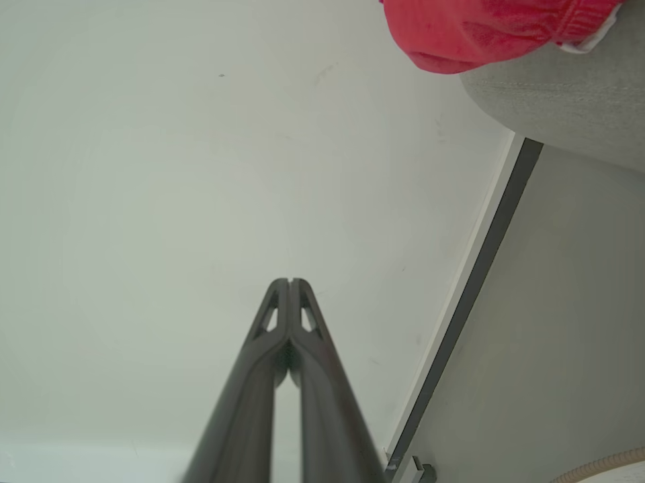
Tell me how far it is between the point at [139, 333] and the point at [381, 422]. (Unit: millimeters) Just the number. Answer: 738
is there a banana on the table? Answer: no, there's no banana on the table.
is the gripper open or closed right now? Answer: it's closed
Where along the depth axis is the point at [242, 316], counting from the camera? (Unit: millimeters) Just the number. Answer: 741
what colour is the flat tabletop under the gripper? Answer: the tabletop is white.
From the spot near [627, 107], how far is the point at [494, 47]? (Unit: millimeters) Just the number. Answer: 84
